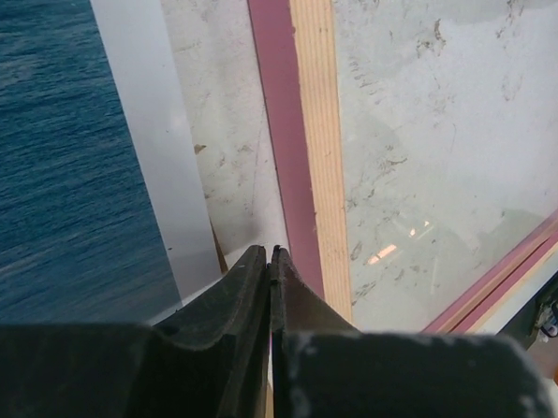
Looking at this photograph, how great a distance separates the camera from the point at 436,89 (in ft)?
0.636

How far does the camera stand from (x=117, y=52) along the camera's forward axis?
99mm

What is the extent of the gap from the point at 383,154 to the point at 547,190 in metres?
0.246

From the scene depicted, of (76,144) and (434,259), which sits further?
(434,259)

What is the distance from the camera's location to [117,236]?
0.119 metres

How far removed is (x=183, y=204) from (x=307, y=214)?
5.4 centimetres

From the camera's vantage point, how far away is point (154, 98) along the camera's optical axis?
108mm

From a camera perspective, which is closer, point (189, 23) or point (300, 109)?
point (189, 23)

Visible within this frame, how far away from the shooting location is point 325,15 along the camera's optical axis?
12.9 cm

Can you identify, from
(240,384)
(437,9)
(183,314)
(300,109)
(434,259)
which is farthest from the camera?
(434,259)

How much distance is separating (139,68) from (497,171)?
0.823ft

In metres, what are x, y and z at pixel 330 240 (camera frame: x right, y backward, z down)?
(0.022, -0.175, 0.014)

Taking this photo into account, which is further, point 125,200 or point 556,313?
point 556,313

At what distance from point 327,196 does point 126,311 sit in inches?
3.33

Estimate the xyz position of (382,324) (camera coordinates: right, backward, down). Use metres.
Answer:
(0.067, -0.261, 0.074)

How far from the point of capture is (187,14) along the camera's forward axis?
11.1 cm

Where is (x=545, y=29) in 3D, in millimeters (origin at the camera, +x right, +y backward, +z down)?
(157, -234, -106)

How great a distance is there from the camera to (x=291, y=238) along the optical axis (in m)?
0.170

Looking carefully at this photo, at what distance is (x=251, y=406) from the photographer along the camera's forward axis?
70 mm

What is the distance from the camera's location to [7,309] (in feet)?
0.357

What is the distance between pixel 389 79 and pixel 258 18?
7.3 cm

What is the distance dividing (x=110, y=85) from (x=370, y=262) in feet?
0.535

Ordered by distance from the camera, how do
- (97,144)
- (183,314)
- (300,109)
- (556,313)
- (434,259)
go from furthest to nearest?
(556,313), (434,259), (300,109), (97,144), (183,314)
